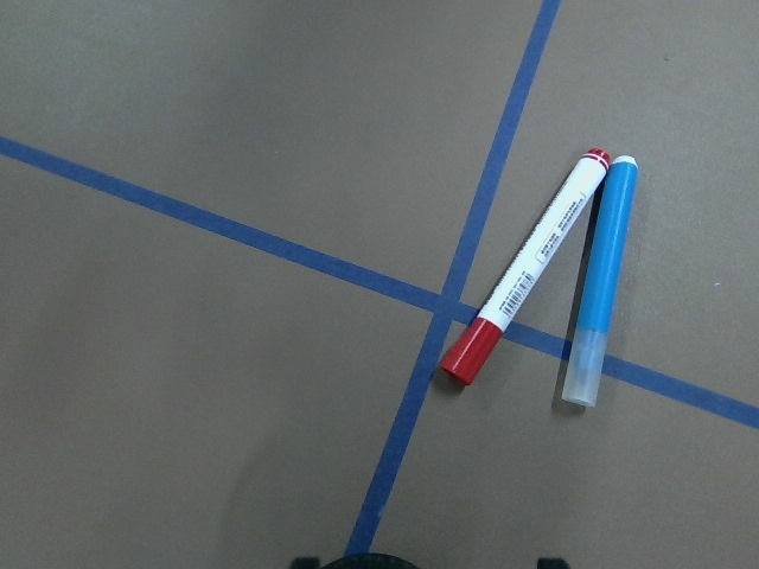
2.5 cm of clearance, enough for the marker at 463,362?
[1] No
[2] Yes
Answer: 2
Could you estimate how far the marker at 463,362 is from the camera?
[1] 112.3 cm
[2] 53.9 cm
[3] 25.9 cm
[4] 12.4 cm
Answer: 3
